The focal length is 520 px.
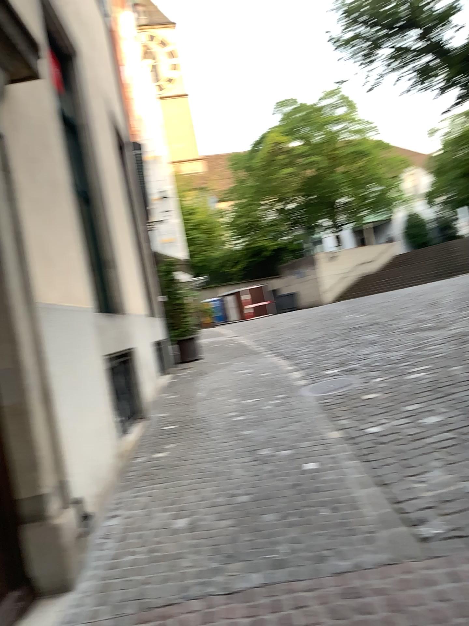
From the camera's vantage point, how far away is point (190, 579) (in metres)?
2.61

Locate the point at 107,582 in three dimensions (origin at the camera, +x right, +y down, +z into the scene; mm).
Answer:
(-668, 1412, 2727)

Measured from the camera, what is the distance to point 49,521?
2725mm

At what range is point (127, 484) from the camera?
412 centimetres

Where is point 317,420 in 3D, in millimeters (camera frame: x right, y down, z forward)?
(760, 1011, 4832)

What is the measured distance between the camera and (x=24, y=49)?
3.08m

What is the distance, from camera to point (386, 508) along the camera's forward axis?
294 cm

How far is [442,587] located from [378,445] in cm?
176

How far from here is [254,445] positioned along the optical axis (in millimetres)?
4469

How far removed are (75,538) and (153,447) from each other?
2.18 m

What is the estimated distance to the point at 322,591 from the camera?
2311 millimetres

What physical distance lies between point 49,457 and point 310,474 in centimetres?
176

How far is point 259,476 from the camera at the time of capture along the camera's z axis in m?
3.75

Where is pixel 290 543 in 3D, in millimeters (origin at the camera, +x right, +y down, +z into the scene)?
(293, 1227, 2771)

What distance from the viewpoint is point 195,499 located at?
11.7 feet
